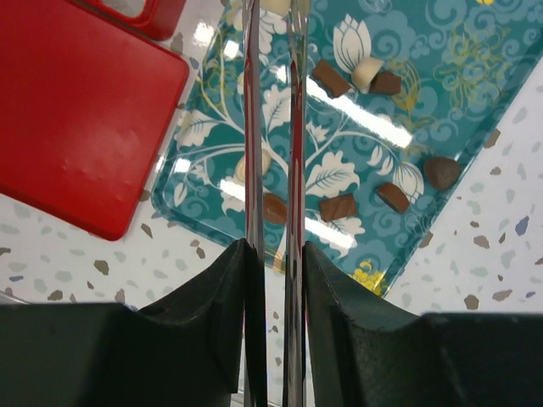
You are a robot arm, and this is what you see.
- farther from camera (pixel (x=444, y=38) vs pixel (x=336, y=279)): pixel (x=444, y=38)
- estimated depth of pixel (x=117, y=184) (centimetres): 34.0
- pixel (x=444, y=38) to pixel (x=46, y=192) straight line (centimetres): 41.7
- distance from pixel (x=294, y=173) to pixel (x=117, y=184) (centimetres): 25.7
- 3D distance between pixel (x=336, y=279) and pixel (x=251, y=319) (centimetres): 4.0
